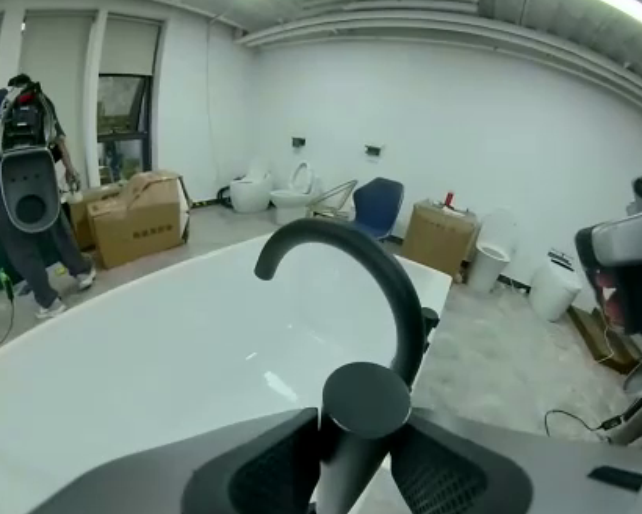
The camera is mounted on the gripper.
Operator: Give the depth of the surface at (486, 242) relative to the camera. In centimetres, please. Digits only.
Robot: 211
Operator: how far away is the surface at (281, 196) from the camera in this shot
In centimetres, please. Digits only.
Robot: 287
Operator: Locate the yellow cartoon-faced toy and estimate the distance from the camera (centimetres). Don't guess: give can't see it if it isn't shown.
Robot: can't see it
Operator: depth from camera for the arched faucet
In centimetres, please. Digits only. Don't guess: give can't see it if it isn't shown.
Robot: 18
